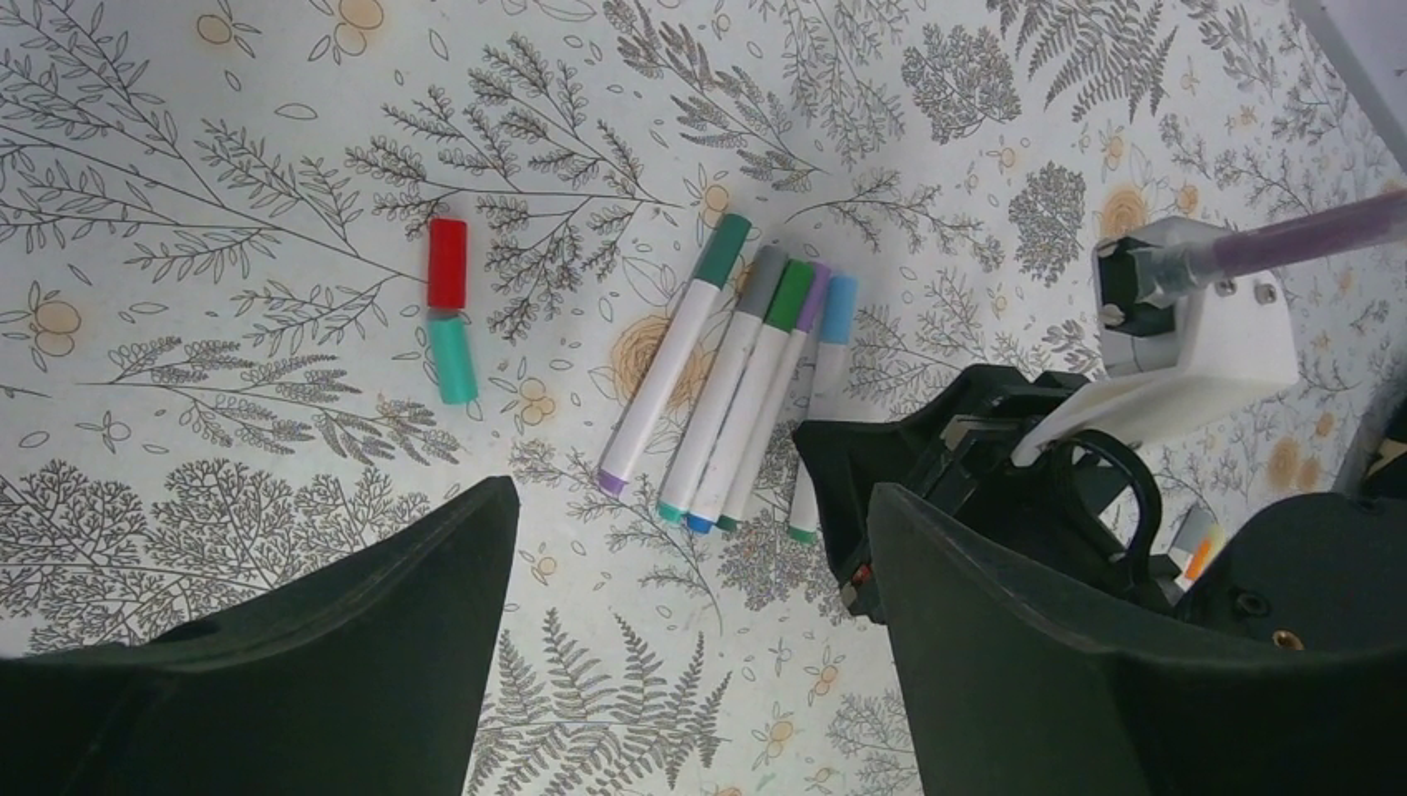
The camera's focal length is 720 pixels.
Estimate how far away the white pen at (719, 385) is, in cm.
30.1
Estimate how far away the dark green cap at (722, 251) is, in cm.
29.2
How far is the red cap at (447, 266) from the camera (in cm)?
24.8
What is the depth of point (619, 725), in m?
0.314
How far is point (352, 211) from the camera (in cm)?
23.6
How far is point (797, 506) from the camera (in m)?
0.333
